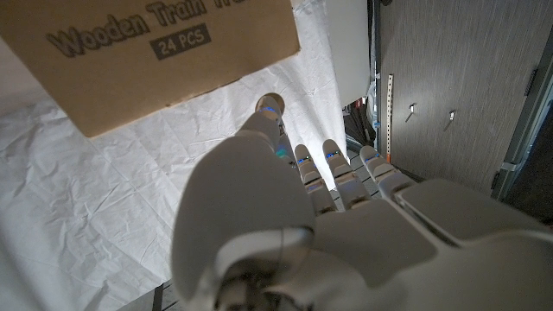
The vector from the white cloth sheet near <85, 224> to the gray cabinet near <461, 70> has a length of 207.9 centimeters.
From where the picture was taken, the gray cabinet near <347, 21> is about 145.6 centimeters away.
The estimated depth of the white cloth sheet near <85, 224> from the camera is 72.9 centimeters.
